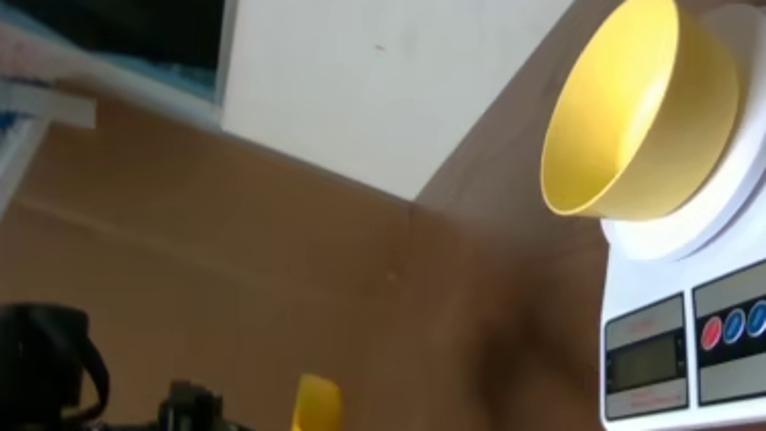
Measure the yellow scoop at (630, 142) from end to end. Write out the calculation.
Real span ≈ 9.5 cm
Edges: (594, 215), (692, 20)
Apparent span = sqrt((692 - 594)^2 + (215 - 20)^2) = 218 px
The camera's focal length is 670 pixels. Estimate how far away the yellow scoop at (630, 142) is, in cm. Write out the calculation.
Depth = focal length * real span / apparent span = 670 * 9.5 / 218 = 29.2 cm
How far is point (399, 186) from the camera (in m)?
1.157
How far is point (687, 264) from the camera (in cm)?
32.3
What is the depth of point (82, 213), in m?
0.997
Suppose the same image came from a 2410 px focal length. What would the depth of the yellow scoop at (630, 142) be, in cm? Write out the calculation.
Depth = focal length * real span / apparent span = 2410 * 9.5 / 218 = 105.0 cm
